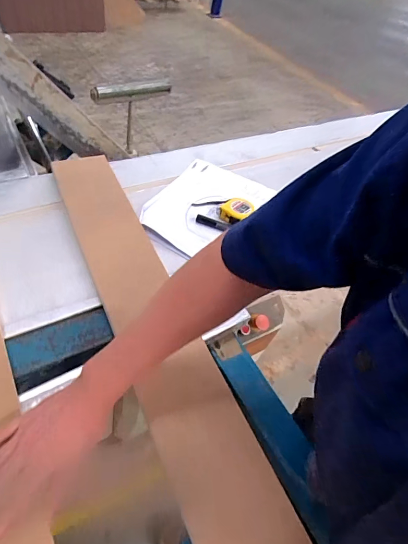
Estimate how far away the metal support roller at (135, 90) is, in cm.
117.4
